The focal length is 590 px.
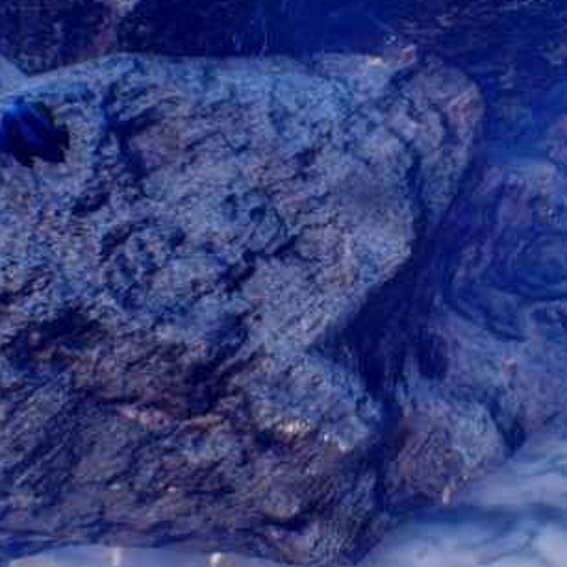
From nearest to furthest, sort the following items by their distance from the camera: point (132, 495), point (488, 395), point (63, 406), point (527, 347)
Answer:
point (63, 406) < point (132, 495) < point (488, 395) < point (527, 347)

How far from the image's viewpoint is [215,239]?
388 cm

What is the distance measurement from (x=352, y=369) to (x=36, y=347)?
2039 millimetres

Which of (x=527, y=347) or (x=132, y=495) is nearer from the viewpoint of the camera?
(x=132, y=495)

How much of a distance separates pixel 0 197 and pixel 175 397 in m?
1.62

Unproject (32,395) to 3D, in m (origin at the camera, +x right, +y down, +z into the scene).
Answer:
(-1.51, 0.67, 3.77)

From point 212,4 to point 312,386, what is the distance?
8.58 ft

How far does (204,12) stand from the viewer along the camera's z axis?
386cm

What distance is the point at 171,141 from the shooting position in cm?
390

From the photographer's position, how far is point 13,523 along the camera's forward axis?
4.83 m

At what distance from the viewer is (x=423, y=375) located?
472cm

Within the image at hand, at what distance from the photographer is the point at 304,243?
163 inches

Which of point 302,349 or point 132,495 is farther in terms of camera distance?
point 132,495

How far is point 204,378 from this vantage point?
3939 millimetres

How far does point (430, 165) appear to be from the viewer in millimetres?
4736

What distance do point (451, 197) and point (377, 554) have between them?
2856mm

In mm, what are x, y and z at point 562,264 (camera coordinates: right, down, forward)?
(3235, -237, 6634)

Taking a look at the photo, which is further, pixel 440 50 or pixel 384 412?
pixel 440 50

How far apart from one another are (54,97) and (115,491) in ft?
8.86

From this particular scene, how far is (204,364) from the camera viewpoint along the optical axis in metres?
3.88

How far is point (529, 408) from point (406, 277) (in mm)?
1511

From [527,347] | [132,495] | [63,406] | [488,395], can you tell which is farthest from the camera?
[527,347]

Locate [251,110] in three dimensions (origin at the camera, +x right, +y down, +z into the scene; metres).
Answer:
(-0.22, -1.24, 4.19)
